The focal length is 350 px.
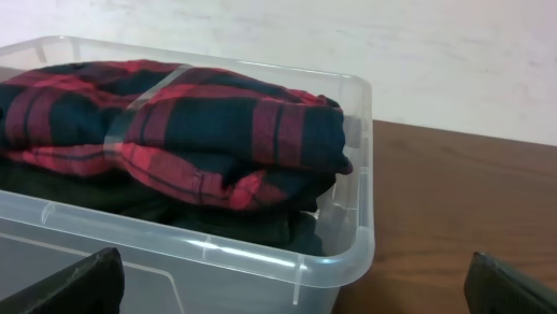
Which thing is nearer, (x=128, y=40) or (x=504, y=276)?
(x=504, y=276)

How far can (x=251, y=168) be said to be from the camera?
0.701 feet

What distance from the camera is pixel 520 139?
0.575 m

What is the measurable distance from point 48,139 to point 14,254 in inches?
2.92

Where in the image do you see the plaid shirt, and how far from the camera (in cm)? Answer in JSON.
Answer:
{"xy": [169, 120], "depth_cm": 21.3}

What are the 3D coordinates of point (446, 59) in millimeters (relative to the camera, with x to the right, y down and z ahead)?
(267, -154, 537)

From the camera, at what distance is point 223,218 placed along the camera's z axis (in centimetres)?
23.4

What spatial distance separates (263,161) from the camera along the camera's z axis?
208 mm

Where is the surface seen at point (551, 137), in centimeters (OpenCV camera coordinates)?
(45.9, -3.3, 56.2)

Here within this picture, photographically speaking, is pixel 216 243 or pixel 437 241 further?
pixel 437 241

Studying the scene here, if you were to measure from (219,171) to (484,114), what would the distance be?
533mm

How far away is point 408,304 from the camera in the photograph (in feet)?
0.959

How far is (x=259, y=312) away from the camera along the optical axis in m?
0.199

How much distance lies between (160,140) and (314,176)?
0.313ft

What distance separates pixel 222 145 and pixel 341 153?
0.227ft

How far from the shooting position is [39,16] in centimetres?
65.3

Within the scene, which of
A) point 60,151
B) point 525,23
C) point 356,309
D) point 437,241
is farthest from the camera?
point 525,23

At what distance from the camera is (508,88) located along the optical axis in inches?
21.20
